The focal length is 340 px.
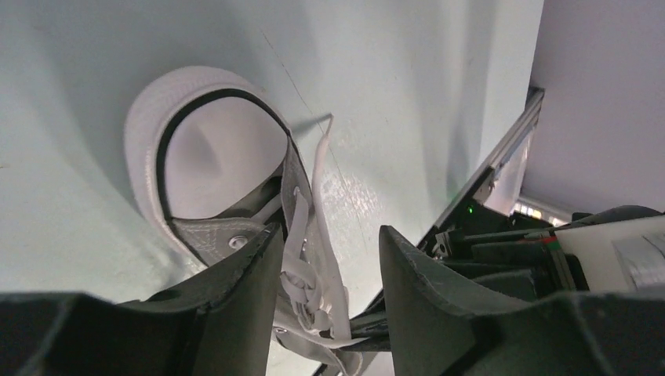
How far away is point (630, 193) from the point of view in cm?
67.1

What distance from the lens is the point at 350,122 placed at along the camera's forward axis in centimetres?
27.2

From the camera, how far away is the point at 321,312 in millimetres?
210

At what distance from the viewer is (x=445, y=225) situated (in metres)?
0.52

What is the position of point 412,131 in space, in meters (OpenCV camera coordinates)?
(0.081, -0.059, 0.351)

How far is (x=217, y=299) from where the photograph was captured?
69 millimetres

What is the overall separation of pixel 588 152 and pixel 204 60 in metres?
0.77

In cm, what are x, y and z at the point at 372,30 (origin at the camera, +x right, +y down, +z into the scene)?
(2.8, -11.8, 25.0)

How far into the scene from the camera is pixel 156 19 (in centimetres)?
14.8

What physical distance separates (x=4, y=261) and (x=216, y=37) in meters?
0.14

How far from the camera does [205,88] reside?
13.9 centimetres

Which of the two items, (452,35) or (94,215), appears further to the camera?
(452,35)

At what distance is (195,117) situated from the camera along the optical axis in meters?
0.14

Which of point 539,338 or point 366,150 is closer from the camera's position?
point 539,338

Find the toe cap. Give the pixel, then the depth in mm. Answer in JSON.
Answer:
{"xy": [205, 157], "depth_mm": 148}

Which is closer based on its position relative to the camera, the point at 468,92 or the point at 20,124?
the point at 20,124

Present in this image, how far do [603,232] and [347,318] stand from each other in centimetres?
13.8

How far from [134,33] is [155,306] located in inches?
5.21
